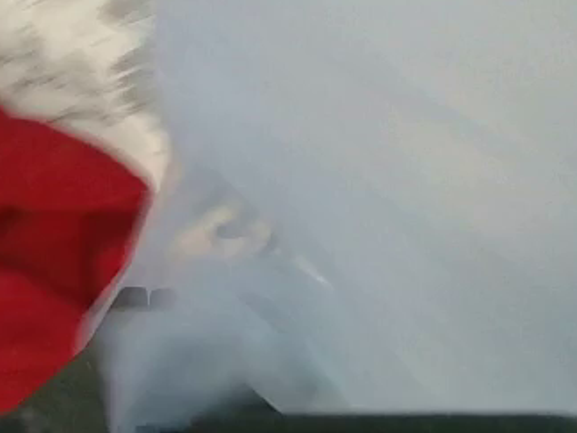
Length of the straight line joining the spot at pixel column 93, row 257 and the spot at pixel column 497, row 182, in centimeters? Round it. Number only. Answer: 21
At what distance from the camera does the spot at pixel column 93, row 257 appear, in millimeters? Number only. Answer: 357
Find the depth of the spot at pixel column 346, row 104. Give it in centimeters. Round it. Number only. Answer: 22
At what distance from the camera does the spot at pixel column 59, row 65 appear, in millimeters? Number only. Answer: 365
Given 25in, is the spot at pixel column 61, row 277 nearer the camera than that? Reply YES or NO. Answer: YES
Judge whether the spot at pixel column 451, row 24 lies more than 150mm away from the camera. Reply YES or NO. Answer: YES
